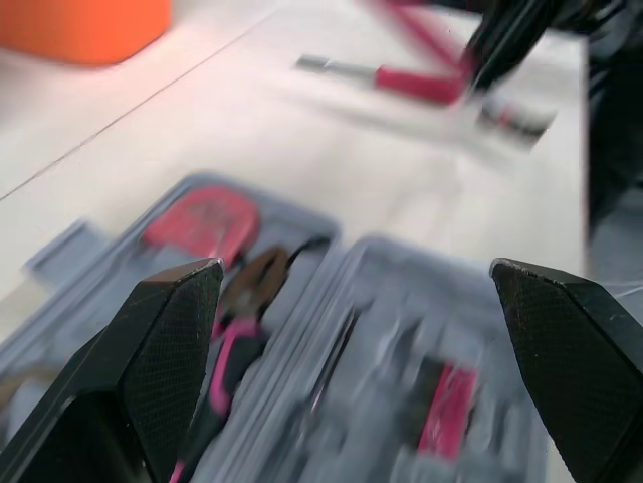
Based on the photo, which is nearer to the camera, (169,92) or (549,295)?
(549,295)

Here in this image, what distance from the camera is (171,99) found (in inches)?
14.84

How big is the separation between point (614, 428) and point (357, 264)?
0.178 m

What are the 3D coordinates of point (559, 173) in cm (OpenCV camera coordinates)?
(20.3, -5.7, 34.0)

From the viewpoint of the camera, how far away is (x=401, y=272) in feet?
0.793

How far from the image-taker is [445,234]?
281mm

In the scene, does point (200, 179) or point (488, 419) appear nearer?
point (488, 419)

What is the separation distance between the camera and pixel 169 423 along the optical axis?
6.8 centimetres

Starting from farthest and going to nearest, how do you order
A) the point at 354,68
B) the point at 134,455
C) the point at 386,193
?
the point at 354,68 > the point at 386,193 > the point at 134,455

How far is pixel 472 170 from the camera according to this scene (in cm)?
33.3

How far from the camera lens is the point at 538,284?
0.083 m

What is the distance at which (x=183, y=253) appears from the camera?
23.4cm

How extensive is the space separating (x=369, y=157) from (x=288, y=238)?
0.121 m

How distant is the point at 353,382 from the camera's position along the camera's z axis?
0.191m

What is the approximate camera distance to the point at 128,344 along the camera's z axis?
0.060m

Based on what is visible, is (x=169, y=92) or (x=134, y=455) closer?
(x=134, y=455)

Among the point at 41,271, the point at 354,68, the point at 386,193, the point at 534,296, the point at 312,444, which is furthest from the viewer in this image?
the point at 354,68

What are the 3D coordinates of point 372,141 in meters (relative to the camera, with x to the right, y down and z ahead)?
(0.043, -0.086, 0.349)

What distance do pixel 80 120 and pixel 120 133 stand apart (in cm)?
4.3

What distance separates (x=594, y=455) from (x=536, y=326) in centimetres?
2.5

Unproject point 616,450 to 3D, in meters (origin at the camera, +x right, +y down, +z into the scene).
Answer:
(0.045, 0.032, 0.061)

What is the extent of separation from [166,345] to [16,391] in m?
0.170

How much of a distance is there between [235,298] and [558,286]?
17.1cm
